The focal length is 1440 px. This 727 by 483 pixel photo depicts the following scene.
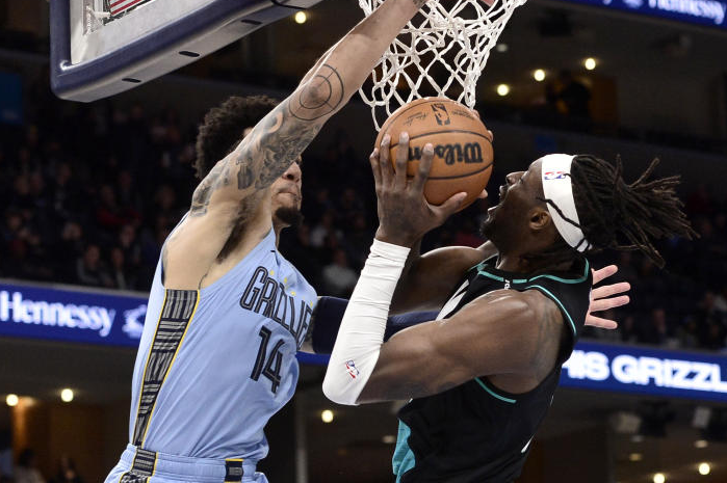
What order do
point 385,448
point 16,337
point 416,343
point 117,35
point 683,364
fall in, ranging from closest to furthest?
point 416,343 → point 117,35 → point 16,337 → point 683,364 → point 385,448

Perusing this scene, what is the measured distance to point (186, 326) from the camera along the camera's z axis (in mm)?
3948

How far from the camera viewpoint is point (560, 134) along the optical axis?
22.8m

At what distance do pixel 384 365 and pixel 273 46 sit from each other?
19.1m

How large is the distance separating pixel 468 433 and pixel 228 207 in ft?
2.96

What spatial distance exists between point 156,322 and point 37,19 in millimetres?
17958

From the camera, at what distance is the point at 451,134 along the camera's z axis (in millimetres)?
3821

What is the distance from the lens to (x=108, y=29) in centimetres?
440

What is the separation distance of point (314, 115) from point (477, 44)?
1.30 metres

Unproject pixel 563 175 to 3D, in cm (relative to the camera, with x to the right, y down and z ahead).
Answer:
(55, -18, 393)

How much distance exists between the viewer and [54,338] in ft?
45.5

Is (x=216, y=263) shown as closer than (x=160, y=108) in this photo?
Yes

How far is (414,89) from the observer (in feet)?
15.5

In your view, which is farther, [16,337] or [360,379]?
[16,337]

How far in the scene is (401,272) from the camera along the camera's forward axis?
4.12 metres

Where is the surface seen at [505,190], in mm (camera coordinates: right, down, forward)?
(402, -144, 4049)

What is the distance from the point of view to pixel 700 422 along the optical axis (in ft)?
60.3

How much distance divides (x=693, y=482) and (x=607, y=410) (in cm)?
754

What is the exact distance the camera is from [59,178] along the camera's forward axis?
16.0 meters

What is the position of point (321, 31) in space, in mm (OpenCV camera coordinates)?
(-665, -3360, 22925)

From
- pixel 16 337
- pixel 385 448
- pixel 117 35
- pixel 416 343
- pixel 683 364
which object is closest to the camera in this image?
pixel 416 343

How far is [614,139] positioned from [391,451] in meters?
6.21

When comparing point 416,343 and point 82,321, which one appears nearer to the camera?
point 416,343
